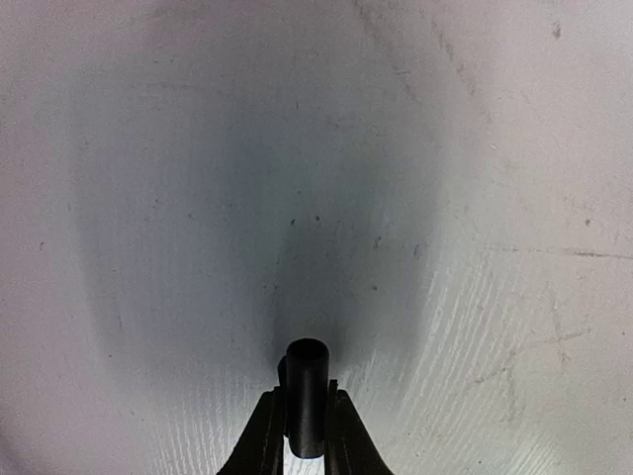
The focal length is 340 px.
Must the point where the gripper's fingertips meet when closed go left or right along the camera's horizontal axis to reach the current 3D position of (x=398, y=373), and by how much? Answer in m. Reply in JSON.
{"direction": "right", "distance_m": 0.030}

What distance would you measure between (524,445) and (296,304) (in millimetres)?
144

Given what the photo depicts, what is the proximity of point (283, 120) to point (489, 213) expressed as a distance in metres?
0.07

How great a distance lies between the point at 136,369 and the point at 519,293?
5.42 inches

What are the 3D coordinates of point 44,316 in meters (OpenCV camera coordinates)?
(-0.102, 0.033, 0.100)

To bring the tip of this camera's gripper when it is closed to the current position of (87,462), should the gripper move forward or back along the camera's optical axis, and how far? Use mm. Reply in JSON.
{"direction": "forward", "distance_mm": 30}

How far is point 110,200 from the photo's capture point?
0.09 m

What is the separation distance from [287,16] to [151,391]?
13.2cm

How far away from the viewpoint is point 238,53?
0.08 metres

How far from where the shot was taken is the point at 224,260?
0.310 feet

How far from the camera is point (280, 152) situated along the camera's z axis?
0.285 feet

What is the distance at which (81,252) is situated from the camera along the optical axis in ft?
0.31

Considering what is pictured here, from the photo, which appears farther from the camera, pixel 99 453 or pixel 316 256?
pixel 99 453

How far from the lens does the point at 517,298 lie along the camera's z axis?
9.9 cm

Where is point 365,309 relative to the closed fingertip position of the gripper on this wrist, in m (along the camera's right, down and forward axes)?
(0.017, -0.028, 0.005)

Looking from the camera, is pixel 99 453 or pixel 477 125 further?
pixel 99 453

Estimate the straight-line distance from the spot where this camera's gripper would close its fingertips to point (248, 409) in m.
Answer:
0.03

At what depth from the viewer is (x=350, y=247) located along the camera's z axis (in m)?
0.09

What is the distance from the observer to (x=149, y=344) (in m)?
0.10

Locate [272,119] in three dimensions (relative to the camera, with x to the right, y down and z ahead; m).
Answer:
(-0.009, -0.029, 0.084)

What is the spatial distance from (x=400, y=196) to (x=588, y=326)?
0.11 metres

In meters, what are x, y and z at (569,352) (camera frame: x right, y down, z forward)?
(0.110, 0.051, 0.106)

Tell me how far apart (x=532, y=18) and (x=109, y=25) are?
0.13 m

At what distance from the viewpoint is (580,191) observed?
0.290 ft
